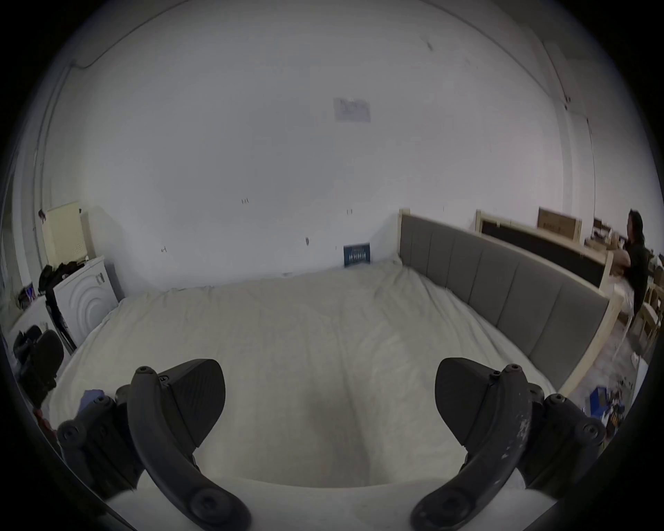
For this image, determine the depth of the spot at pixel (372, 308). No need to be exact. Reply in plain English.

About 76cm.

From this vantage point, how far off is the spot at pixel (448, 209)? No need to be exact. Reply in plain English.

I'd estimate 129cm.

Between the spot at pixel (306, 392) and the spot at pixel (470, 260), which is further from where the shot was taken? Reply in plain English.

I think the spot at pixel (470, 260).

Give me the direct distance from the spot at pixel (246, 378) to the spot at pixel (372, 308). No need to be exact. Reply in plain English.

Somewhere around 52cm.

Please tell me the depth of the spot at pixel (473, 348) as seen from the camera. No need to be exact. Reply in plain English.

The depth is 47cm.

